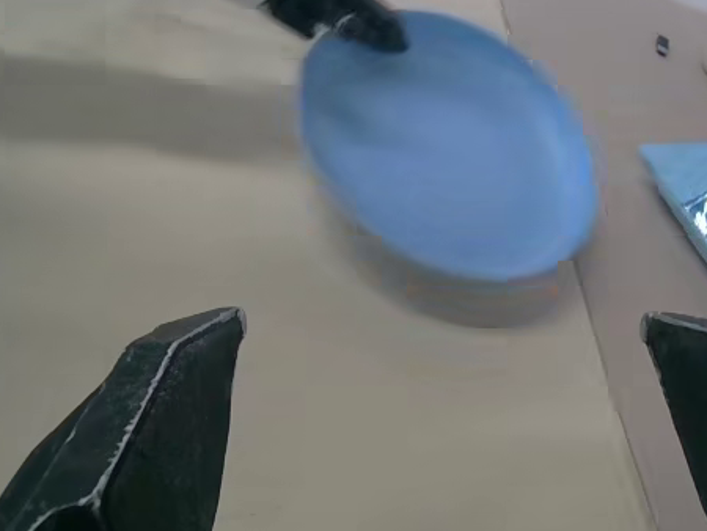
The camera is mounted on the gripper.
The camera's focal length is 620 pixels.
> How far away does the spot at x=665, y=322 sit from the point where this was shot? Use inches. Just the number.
3.7
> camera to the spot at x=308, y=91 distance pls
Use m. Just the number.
0.361
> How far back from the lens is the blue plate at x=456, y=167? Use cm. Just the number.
38.7
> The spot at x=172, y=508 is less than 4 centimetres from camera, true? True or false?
False
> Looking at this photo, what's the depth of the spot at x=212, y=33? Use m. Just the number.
0.414
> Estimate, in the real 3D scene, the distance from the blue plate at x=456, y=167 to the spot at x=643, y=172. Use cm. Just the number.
19.8
